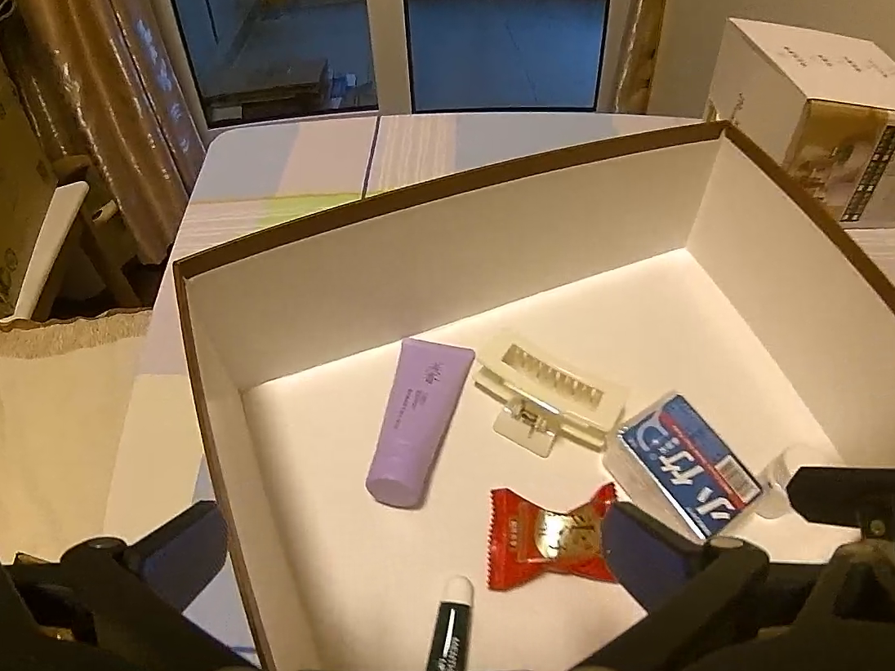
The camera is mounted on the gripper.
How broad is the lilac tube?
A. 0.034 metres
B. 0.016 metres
A.
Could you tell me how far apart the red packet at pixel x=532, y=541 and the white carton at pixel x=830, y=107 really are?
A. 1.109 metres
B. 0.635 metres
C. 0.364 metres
C.
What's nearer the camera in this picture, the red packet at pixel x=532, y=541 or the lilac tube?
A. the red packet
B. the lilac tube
A.
